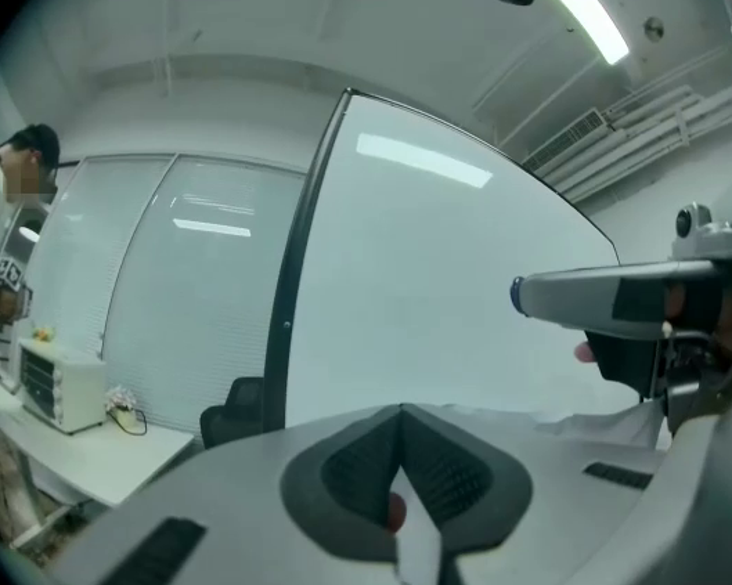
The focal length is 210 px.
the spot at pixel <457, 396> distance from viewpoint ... 18 centimeters
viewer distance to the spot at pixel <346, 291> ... 20 centimeters
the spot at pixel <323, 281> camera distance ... 20 centimeters
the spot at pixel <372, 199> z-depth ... 24 centimeters
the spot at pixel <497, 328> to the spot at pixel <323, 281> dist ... 21 centimeters
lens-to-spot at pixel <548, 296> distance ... 8 centimeters
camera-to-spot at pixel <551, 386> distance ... 21 centimeters
